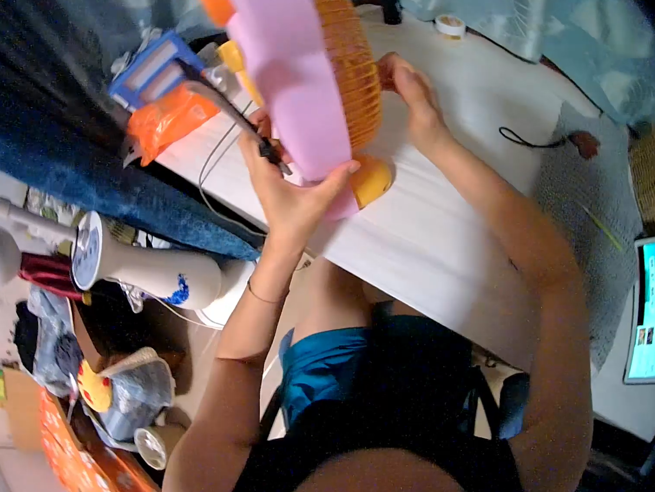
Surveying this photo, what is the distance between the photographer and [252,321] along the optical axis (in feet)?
1.027

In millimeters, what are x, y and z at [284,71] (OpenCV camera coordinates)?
(-24, -104, 132)

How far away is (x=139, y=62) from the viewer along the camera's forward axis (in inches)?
16.45

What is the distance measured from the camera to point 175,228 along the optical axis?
77.7 cm

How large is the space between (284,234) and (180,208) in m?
0.645

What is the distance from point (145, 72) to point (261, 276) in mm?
633

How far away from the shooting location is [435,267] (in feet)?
1.002

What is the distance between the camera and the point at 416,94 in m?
0.190

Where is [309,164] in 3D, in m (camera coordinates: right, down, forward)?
(-0.015, -0.069, 0.220)

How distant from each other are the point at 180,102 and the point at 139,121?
0.122 meters

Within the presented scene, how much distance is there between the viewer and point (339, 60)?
0.562 feet

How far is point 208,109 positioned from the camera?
49.0 cm

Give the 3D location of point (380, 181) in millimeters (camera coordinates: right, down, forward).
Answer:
(73, -87, 352)

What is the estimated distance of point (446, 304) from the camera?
29.5cm

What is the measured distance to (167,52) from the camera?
43.1 cm
